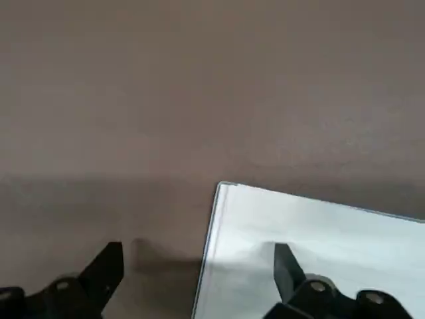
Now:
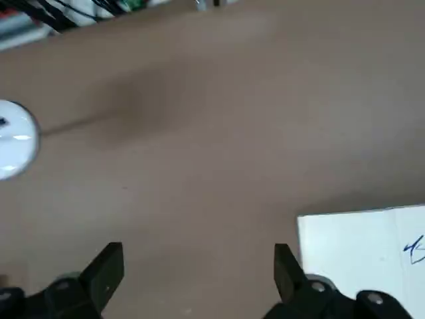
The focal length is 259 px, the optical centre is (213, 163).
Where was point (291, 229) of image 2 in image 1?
[190, 210]
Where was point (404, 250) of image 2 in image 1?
out of view
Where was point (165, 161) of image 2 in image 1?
out of view
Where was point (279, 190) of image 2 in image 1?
[191, 106]
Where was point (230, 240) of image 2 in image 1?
[32, 192]
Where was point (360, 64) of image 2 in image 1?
out of view
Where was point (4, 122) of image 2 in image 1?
out of view
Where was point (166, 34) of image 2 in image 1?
out of view
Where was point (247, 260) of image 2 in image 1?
[58, 255]
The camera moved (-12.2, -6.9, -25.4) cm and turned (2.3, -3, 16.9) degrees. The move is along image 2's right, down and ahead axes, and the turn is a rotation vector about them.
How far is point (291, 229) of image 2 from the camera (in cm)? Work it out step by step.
Match in image 1: (190, 210)
Lens distortion: small
Corrected for the turn = (190, 210) rotated by (-2.3, 3, -16.9) degrees = (220, 223)
Disparity in x = 220 - 291 = -71 px
Pixels from centre = 220 - 213 = 7 px
Depth = (focal length * move right - pixels from centre * move ahead) / disparity = (259 * (-12.2) - 7 * (-25.4)) / (-71) = (-3159.8 - (-177.8)) / (-71) = -2982 / (-71) = 42.0 cm
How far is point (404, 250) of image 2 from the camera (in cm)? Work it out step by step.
Match in image 1: out of view, so can't triangulate
Depth by eye: about 38.8 cm
